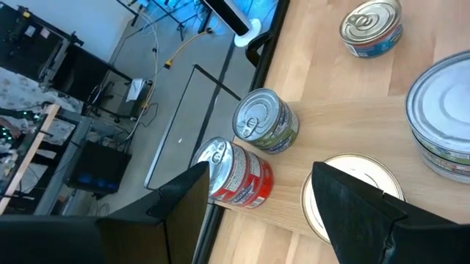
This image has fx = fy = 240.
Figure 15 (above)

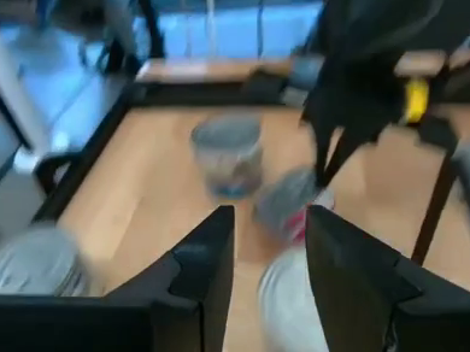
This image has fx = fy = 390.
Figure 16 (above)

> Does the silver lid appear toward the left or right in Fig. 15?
right
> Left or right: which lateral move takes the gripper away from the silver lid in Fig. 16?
right
